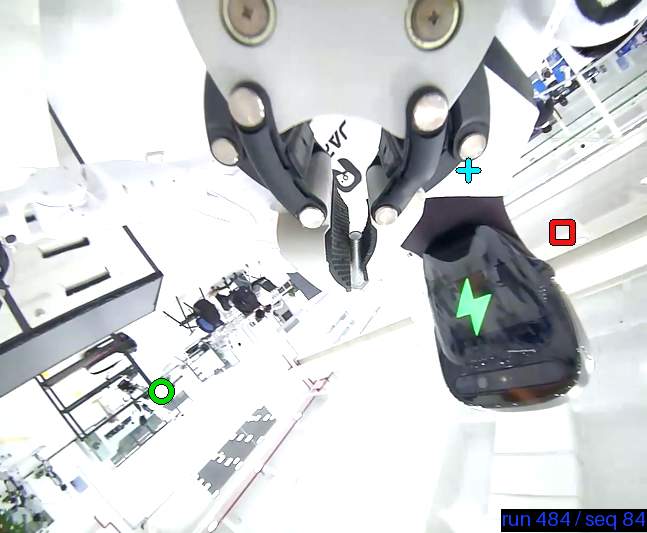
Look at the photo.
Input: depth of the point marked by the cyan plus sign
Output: 25 centimetres
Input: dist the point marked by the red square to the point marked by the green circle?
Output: 803 centimetres
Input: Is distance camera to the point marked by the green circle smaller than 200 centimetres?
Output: Nope
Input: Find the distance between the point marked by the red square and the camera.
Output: 423 centimetres
